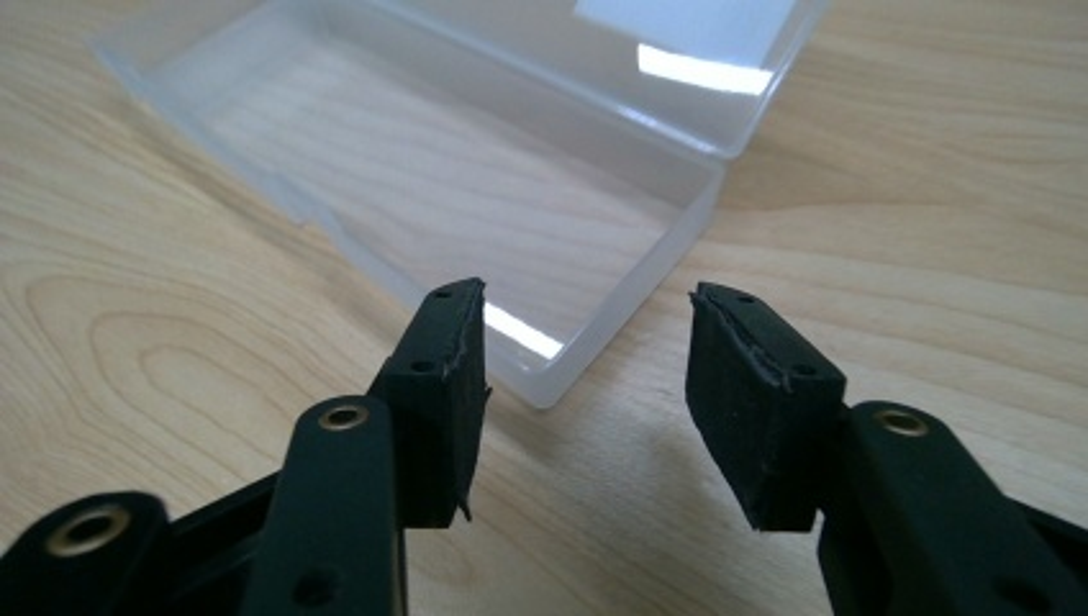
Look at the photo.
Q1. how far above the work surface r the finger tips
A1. 1.8 centimeters

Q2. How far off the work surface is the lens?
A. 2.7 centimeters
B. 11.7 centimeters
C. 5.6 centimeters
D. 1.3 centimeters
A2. B.

